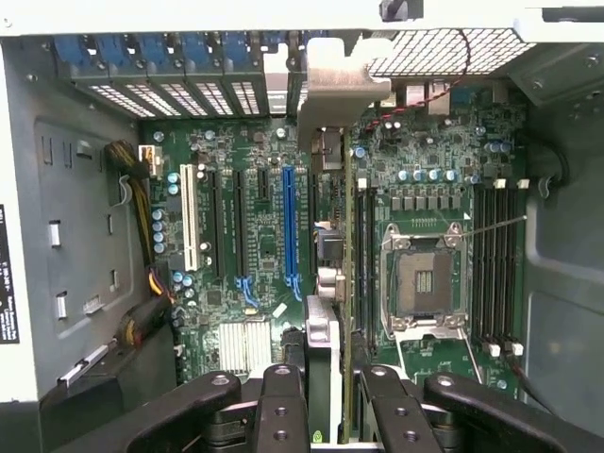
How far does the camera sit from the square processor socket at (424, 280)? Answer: around 0.32 metres
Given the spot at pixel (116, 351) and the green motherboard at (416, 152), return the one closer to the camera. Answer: the spot at pixel (116, 351)
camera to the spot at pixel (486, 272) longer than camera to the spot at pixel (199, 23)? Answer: yes
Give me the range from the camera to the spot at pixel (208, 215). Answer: around 0.31 metres
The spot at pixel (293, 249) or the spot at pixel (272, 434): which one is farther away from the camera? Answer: the spot at pixel (293, 249)
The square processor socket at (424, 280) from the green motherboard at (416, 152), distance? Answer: around 0.11 metres
